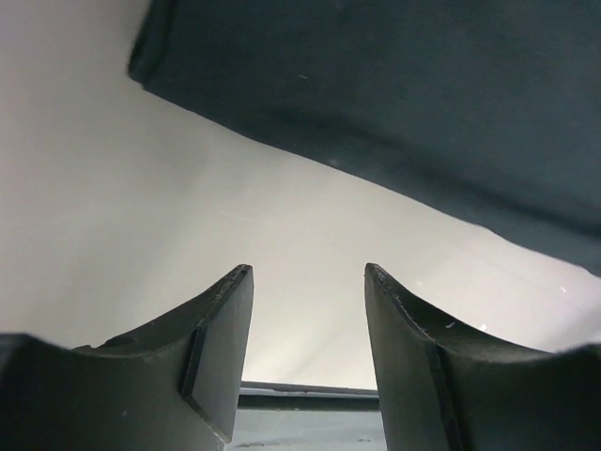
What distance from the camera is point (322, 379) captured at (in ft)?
1.11

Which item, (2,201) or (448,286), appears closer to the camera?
(2,201)

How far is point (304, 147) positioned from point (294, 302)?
117mm

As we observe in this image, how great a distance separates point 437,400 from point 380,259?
186mm

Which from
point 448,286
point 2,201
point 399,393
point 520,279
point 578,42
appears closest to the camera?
point 399,393

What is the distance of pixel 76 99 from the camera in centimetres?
13.3

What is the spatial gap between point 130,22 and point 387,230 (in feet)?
0.56

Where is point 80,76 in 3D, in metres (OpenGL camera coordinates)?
(-0.080, 0.053, -0.129)

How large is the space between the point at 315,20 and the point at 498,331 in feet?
1.23

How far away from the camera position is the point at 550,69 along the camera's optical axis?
183mm

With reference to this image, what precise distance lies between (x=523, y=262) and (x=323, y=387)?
0.700 ft

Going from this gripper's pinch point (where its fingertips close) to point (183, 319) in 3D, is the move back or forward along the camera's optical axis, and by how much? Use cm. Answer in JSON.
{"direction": "back", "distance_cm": 6.1}

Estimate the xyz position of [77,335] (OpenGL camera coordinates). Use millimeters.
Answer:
(-133, -64, -211)

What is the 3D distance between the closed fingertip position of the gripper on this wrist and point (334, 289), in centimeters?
11.0

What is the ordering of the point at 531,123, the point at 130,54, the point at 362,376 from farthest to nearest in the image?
the point at 362,376, the point at 531,123, the point at 130,54

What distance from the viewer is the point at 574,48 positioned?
179 mm

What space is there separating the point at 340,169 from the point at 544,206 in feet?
0.55

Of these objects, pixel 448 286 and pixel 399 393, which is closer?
pixel 399 393

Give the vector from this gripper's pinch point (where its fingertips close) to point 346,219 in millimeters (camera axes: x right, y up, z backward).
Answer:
(23, 23, -64)

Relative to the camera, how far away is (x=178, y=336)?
0.253 feet

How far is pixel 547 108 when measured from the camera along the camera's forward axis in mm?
200

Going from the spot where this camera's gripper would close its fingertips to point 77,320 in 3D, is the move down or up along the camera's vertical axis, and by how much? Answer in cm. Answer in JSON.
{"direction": "down", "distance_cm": 3.4}

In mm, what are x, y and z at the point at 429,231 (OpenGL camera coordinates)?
(83, -4, -243)

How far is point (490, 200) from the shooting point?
233 millimetres

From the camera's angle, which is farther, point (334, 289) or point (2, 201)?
point (334, 289)

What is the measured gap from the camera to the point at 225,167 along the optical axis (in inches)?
6.67

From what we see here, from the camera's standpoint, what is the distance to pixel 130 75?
13.3 centimetres
